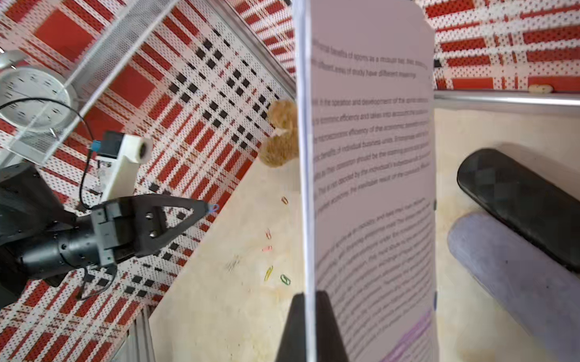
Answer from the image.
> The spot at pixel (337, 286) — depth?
About 100 mm
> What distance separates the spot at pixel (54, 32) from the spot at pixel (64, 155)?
About 237 mm
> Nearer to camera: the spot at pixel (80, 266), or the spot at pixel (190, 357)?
The spot at pixel (80, 266)
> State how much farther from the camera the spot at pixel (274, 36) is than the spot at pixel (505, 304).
About 440 mm
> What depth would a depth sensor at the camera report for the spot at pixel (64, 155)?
About 621 mm
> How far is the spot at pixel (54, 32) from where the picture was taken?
About 556 mm
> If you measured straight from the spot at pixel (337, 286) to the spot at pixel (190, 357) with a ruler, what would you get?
About 594 mm
